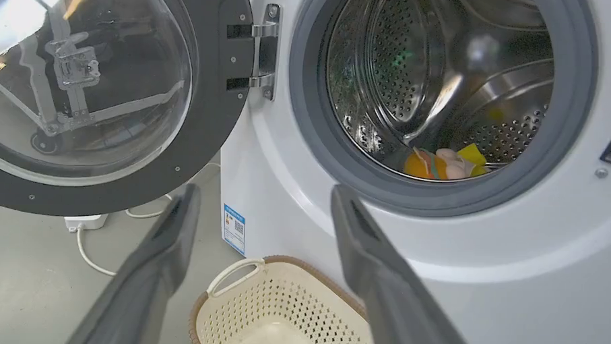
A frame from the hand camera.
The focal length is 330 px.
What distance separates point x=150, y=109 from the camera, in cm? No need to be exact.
That's 38 centimeters.
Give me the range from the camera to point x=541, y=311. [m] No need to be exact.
Depth: 0.38 meters.
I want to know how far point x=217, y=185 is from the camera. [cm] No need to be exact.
It's 102 centimeters away.
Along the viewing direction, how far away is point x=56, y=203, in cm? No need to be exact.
The camera is 43 centimeters from point x=56, y=203.
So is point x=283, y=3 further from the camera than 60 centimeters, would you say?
no
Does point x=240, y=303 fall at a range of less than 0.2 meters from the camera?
no
